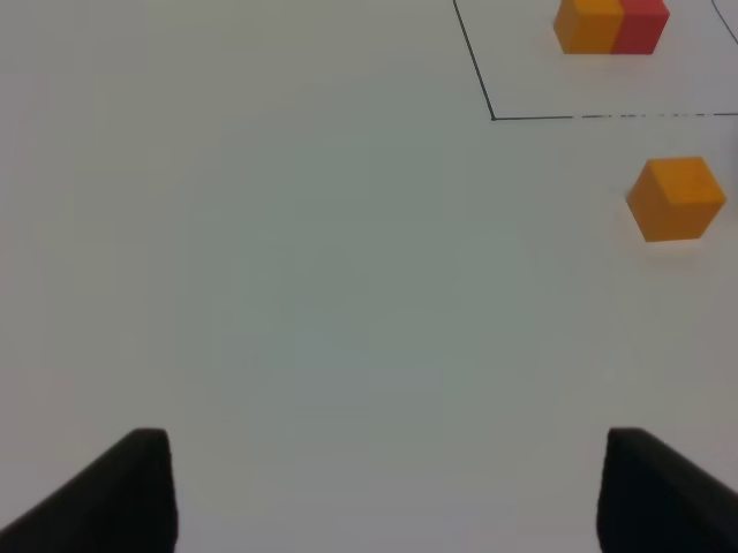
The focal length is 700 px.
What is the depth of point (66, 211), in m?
0.383
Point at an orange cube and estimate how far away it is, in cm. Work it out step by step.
Pixel: (675, 201)
Opposite edges: (627, 201), (724, 196)
Apparent size = √((724 − 627)² + (201 − 196)²) = 97 px
True size ≈ 5.1 cm
Distance from the camera = focal length × true size ÷ apparent size = 700 × 5.1 ÷ 97 = 36.8 cm
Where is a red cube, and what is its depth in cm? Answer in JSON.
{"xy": [649, 22], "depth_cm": 48.6}
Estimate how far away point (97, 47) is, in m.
0.490
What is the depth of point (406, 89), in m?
0.473
